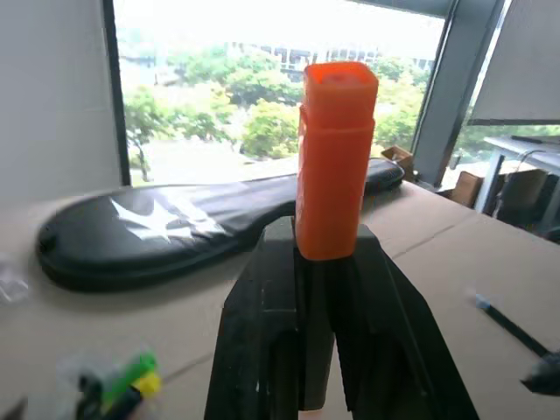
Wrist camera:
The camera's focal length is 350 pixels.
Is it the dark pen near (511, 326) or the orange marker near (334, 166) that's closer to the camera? Looks like the orange marker.
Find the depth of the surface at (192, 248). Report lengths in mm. Depth: 447mm.
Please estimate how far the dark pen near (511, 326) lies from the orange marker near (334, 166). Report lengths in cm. I'd say 46.0cm.
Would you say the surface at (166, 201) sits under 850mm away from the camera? Yes.
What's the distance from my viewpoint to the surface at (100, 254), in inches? Roughly 16.2in.
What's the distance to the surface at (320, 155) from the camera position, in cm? 6.1cm from the camera.
